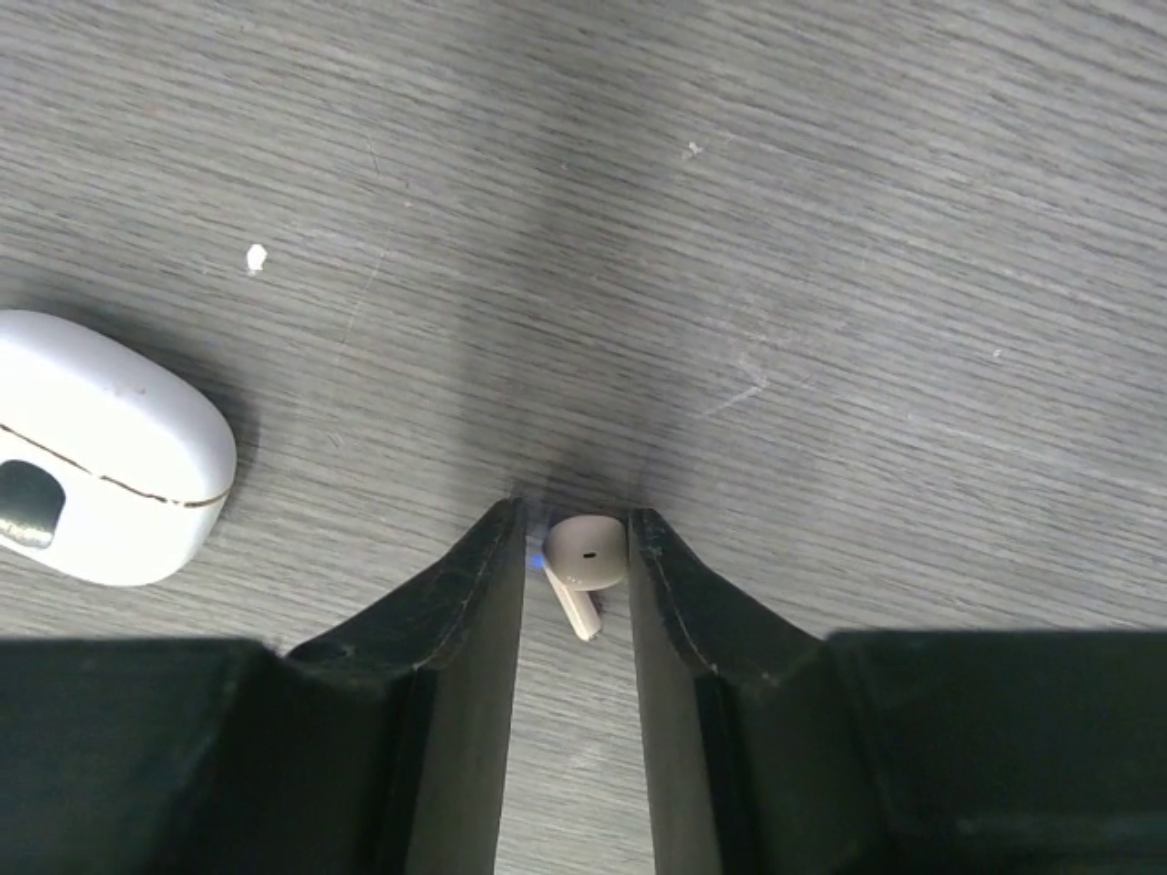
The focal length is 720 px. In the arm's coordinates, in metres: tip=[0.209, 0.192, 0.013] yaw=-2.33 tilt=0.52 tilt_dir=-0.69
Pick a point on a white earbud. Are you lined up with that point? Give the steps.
White earbud: pixel (586, 547)
Going straight down, the gripper lands at: (572, 522)
Gap right in the image ~ 0.003 m
Gap up in the image ~ -0.004 m
Image right, in the arm's axes = (cos(yaw), sin(yaw)) = (cos(-2.33), sin(-2.33)) = (-0.688, -0.725)
Image up, in the arm's axes = (-sin(yaw), cos(yaw)) = (0.725, -0.688)
Move = gap right * image right + gap up * image up = 0.003 * (-0.688, -0.725) + (-0.004) * (0.725, -0.688) = (-0.005, 0.001) m
Target = tip + move = (0.209, 0.192) + (-0.005, 0.001) = (0.204, 0.193) m
Length of the move = sqrt((-0.005)**2 + 0.001**2) = 0.005 m
Lined up (within 0.02 m)? 0.005 < 0.02, so yes
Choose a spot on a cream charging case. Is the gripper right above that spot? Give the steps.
Cream charging case: pixel (115, 451)
Going straight down, the gripper lands at: (572, 522)
Gap right in the image ~ -0.079 m
Gap up in the image ~ 0.023 m
Image right, in the arm's axes = (cos(yaw), sin(yaw)) = (cos(-2.33), sin(-2.33)) = (-0.688, -0.725)
Image up, in the arm's axes = (-sin(yaw), cos(yaw)) = (0.725, -0.688)
Move = gap right * image right + gap up * image up = -0.079 * (-0.688, -0.725) + 0.023 * (0.725, -0.688) = (0.071, 0.041) m
Target = tip + move = (0.209, 0.192) + (0.071, 0.041) = (0.280, 0.233) m
Length of the move = sqrt(0.071**2 + 0.041**2) = 0.082 m
Lined up (within 0.02 m)? 0.082 >= 0.02, so no
